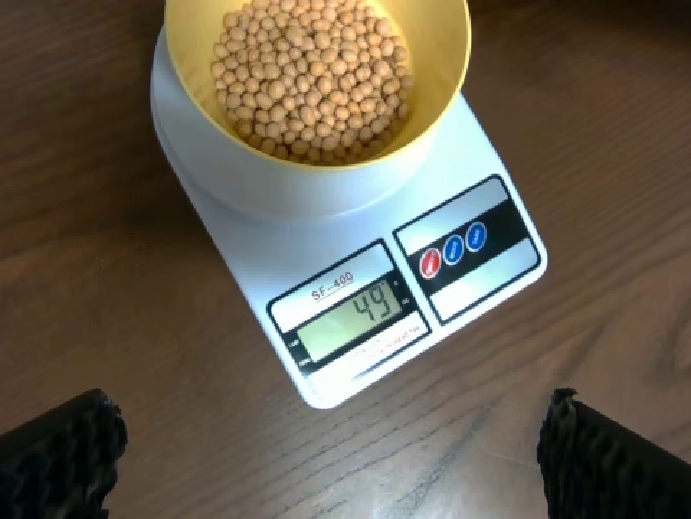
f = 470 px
Next: depth of the white rectangular scale at (269, 254) minus depth of the point at (582, 436). [m] Roughly is fine. Digits only. -> 0.14
Next: depth of the point at (554, 126) minus depth of the point at (159, 466). [m] Roughly is fine. Digits only. -> 0.05
Next: depth of the point at (468, 91) minus depth of the point at (343, 229). [m] Roughly is fine. Digits only. -> 0.04
From this vantage point, how far off is the point at (124, 29) (m)? Roughly is fine. Digits only. -> 0.26
How far is the point at (134, 294) from where the picture was taken (m)? Roughly is fine. Digits only. -> 0.24
